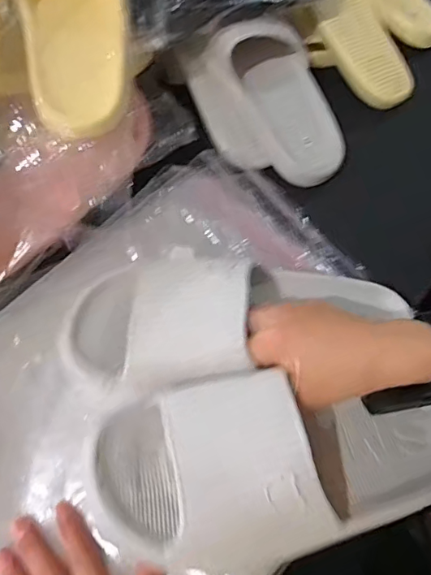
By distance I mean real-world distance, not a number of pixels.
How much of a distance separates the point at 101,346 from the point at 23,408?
97 millimetres

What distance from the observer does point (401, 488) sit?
0.371 meters

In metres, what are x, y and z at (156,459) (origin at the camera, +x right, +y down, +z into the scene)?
(-0.040, 0.116, 0.344)

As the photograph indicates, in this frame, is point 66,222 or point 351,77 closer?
point 66,222

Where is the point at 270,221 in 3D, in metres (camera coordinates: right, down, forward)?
(0.056, -0.068, 0.497)

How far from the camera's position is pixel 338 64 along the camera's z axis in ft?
1.962

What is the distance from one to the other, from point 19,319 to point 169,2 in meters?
0.323

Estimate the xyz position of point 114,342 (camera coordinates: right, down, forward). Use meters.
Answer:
(-0.078, 0.041, 0.384)

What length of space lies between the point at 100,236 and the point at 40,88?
14.0cm

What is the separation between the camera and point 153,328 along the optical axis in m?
0.366

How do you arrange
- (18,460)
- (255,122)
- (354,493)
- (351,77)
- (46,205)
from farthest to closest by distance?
(351,77)
(255,122)
(46,205)
(18,460)
(354,493)

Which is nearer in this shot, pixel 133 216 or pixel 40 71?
pixel 40 71

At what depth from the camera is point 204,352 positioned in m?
0.356

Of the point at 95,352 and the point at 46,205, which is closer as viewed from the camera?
the point at 95,352

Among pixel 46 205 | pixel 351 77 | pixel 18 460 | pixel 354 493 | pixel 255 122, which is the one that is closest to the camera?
pixel 354 493

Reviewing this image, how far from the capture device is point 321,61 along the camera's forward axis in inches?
23.99

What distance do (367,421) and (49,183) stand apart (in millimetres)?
348

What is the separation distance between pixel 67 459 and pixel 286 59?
0.459 m

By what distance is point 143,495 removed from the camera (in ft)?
1.084

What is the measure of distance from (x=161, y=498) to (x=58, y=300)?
0.661ft

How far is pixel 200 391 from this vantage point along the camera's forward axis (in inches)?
14.05

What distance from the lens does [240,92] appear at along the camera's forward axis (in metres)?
0.531

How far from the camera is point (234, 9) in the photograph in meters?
0.475
